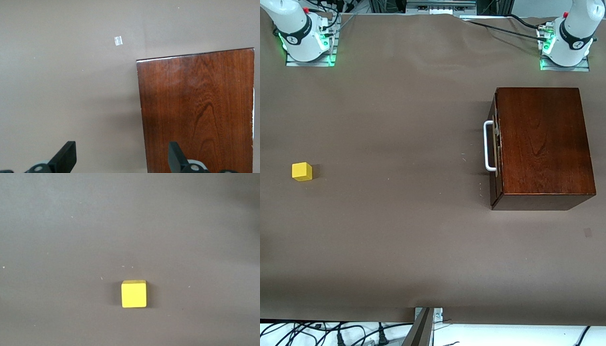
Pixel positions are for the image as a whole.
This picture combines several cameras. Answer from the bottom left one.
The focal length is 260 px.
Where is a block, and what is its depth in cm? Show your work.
Pixel: (134, 294)
Endpoints: (121, 294), (147, 294)
Size in pixels = 147 − 121 = 26 px
Physical size ≈ 5.2 cm
Distance = focal length × physical size / size in pixels = 260 × 5.2 / 26 = 52.0 cm
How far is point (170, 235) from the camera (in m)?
0.55
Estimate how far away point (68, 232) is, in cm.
55.1
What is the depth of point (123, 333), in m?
0.59
